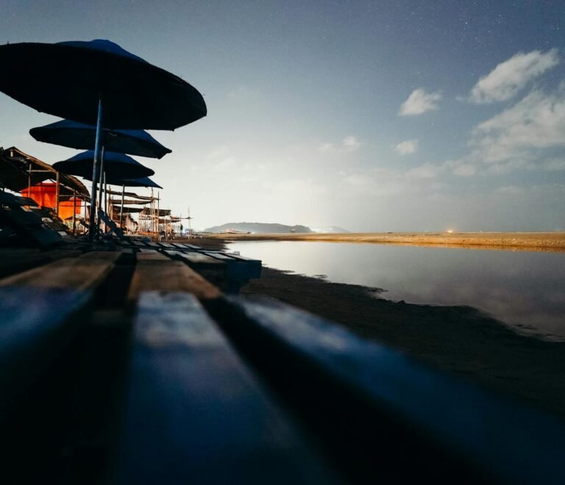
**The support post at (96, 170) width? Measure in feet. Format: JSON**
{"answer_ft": 0.2}

